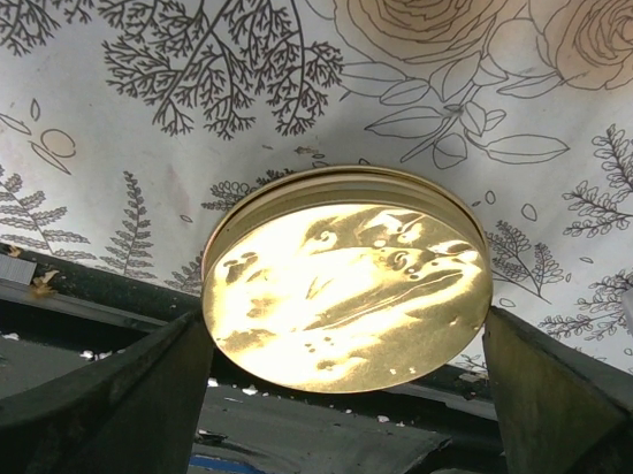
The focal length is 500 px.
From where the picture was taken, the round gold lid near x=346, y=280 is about 0.13 m away.
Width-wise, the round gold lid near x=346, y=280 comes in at 0.07 m.
